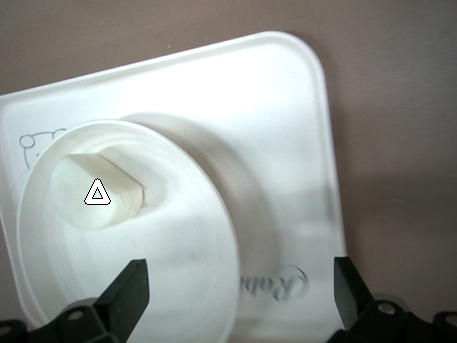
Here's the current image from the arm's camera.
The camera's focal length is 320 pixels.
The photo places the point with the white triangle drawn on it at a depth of 227mm.
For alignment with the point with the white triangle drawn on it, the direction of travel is left.
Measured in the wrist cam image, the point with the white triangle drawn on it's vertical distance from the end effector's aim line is 21mm up.
